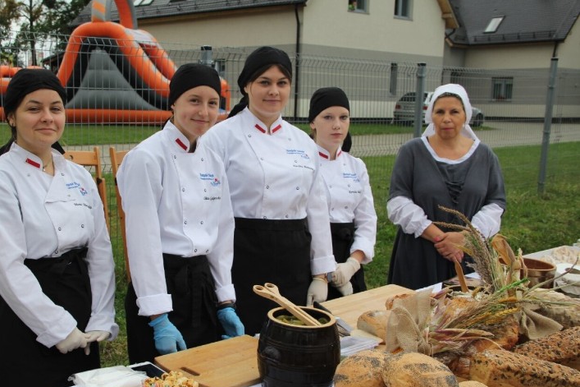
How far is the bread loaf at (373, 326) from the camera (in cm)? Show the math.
Endpoints: (357, 324), (387, 324)
Real span ≈ 11.6 cm
Span in the image = 387 − 357 = 30 px
Focal length ≈ 620 px
Distance = focal length × real span / span in the image = 620 × 11.6 / 30 = 239.7 cm
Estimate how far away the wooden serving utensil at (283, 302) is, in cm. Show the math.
Endpoints: (255, 285), (320, 325)
Real span ≈ 21.9 cm
Span in the image = √((320 − 255)² + (325 − 285)²) = 76 px
Distance = focal length × real span / span in the image = 620 × 21.9 / 76 = 178.7 cm
